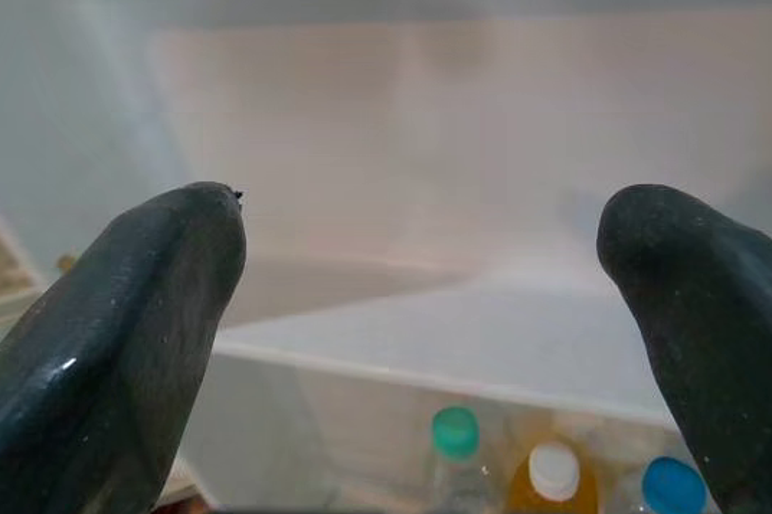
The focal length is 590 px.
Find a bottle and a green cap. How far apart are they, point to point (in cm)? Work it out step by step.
Bottle: at (552, 484), depth ≈ 34.3 cm
Green cap: at (455, 432), depth ≈ 37.7 cm
Offset across the image ≈ 5.5 cm
Depth offset = 37.7 - 34.3 = 3.4 cm
Distance = √(offset across the image² + depth offset²) = √(5.5² + 3.4²) = 6.5 cm
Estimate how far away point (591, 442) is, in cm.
34.2
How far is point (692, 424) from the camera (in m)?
0.078
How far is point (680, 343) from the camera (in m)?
0.082
